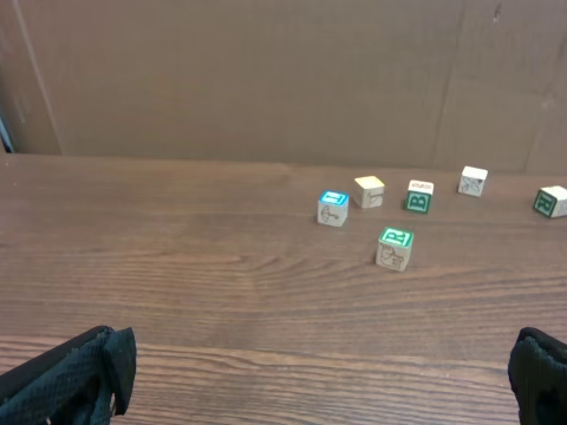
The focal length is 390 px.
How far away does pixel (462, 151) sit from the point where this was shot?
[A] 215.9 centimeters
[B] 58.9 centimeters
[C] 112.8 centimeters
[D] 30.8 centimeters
B
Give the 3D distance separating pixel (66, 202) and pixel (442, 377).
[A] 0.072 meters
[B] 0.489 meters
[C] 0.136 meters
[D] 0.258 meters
B
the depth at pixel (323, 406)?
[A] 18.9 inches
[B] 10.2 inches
B
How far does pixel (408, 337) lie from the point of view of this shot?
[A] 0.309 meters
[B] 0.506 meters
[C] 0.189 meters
A
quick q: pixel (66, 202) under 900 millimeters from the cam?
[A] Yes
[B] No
A
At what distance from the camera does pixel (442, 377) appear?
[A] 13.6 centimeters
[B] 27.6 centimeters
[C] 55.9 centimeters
B
